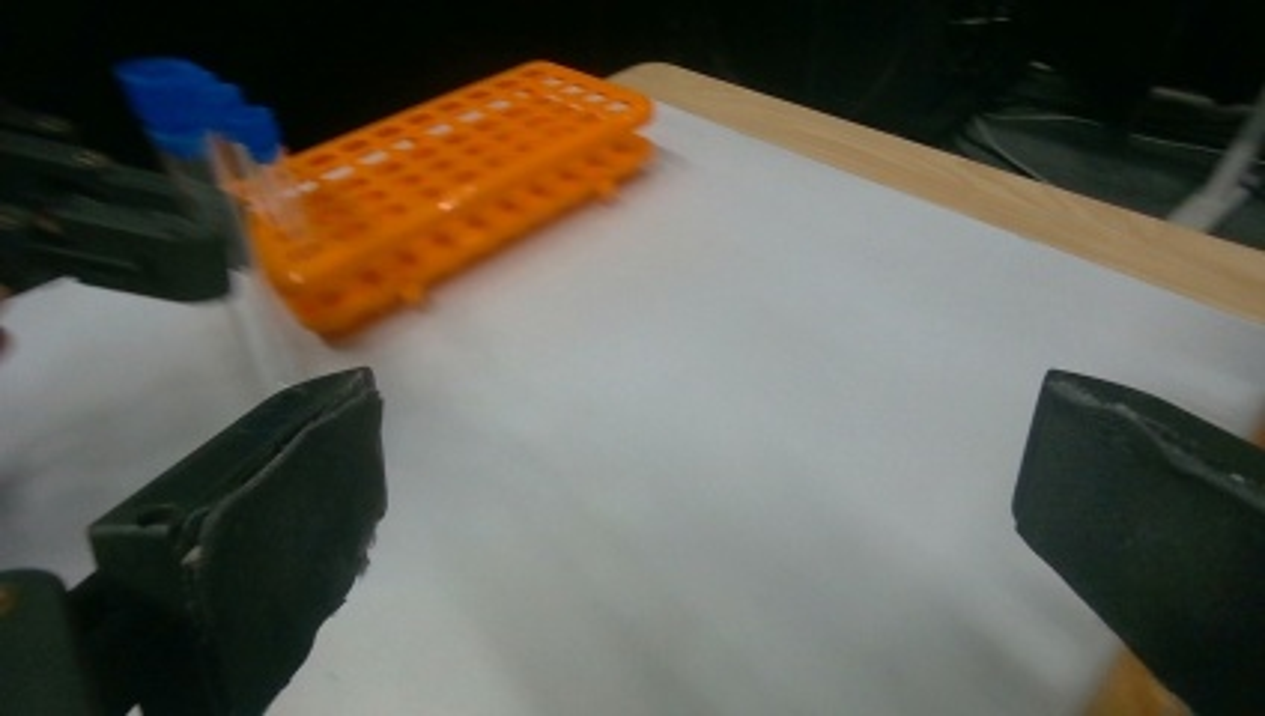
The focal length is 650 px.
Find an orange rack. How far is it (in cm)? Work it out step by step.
Location: (449, 165)
Opposite edges: (263, 269), (647, 105)
Span in the image = sqrt((647 - 263)^2 + (269 - 105)^2) = 418 px
True span ≈ 23.4 cm
Depth = focal length * true span / span in the image = 650 * 23.4 / 418 = 36.4 cm
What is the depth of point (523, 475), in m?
0.266
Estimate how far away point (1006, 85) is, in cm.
175.3
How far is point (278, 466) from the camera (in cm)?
6.5
